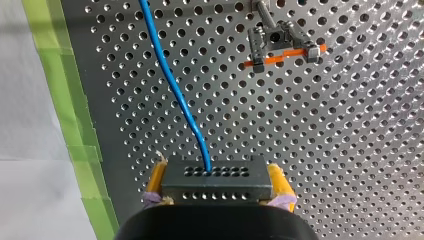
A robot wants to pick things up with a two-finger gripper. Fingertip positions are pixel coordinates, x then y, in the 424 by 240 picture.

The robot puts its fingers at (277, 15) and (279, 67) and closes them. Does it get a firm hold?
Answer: Yes

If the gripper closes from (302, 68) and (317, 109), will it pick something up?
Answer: No

